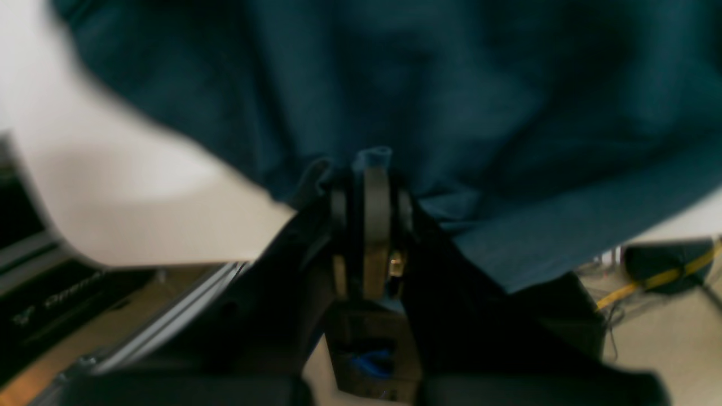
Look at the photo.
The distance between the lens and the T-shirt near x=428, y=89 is 12.9 centimeters.
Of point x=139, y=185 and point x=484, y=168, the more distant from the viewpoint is point x=139, y=185.
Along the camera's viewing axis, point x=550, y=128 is 13.1 centimeters out.
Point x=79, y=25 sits 15.5 centimeters from the camera.
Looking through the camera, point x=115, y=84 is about 15.9 centimeters away.
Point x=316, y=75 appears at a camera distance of 13.6 centimeters.
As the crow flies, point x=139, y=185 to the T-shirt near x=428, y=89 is 20.1 centimeters.
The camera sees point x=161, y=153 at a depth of 19.2 centimeters.
